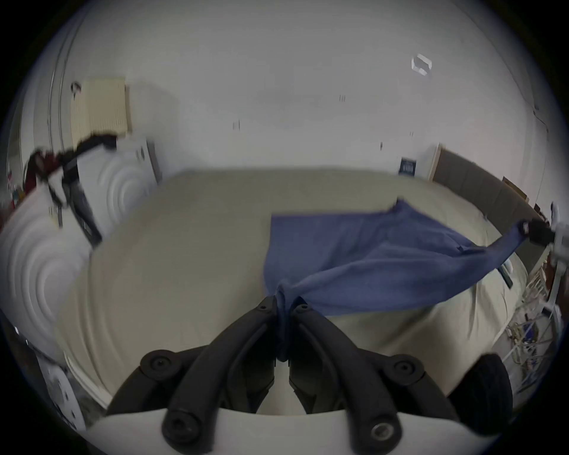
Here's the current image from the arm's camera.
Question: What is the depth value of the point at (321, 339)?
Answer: About 2.5 inches.

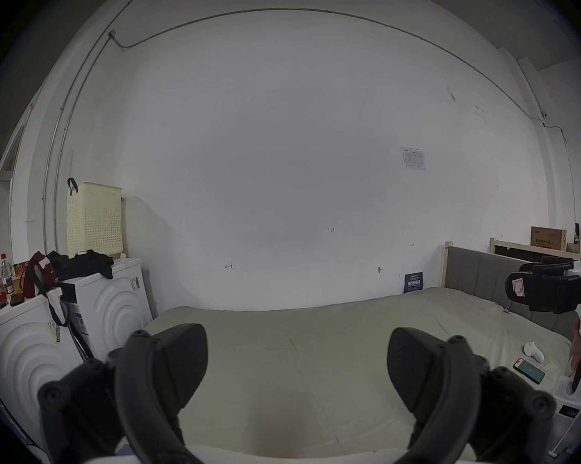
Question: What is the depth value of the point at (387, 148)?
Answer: About 45.9 inches.

